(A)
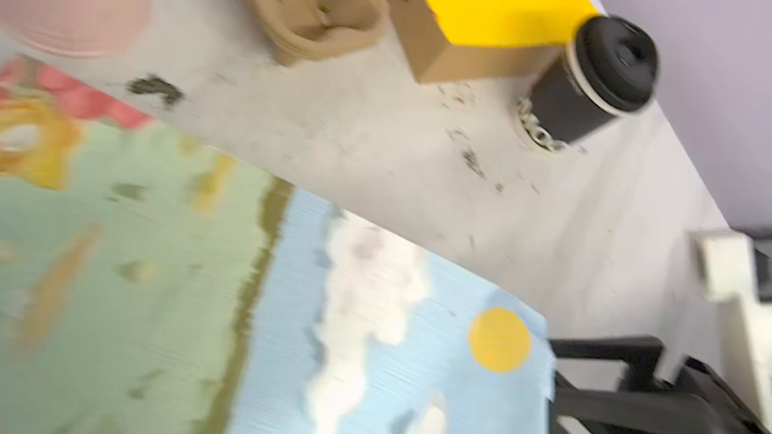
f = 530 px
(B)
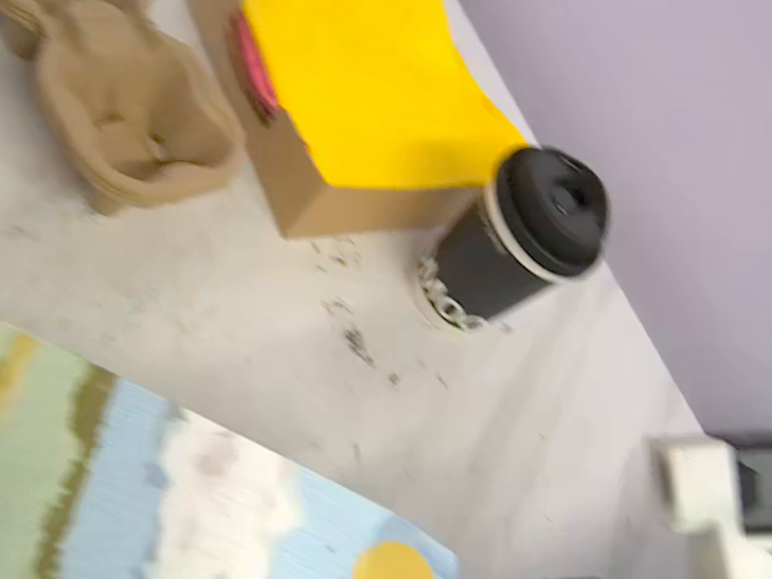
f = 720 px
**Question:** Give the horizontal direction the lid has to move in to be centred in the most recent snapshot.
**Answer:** left

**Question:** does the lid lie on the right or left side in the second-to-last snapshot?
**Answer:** right

